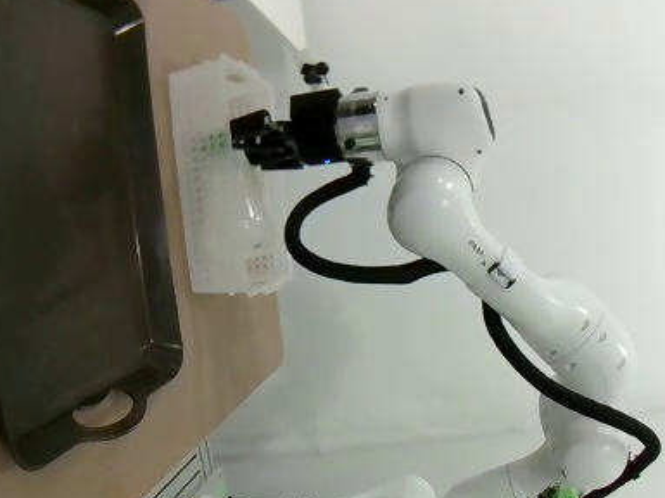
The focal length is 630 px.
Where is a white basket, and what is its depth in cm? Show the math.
Pixel: (234, 211)
Endpoints: (215, 62), (243, 293)
Size in the image = √((243 - 215)² + (293 - 62)²) = 233 px
Real size ≈ 27.7 cm
Depth = focal length × real size / size in the image = 630 × 27.7 / 233 = 74.9 cm
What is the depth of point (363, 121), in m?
0.687
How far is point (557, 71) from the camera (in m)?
1.486
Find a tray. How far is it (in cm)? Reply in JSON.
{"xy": [57, 189], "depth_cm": 47.1}
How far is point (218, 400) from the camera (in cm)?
77.9
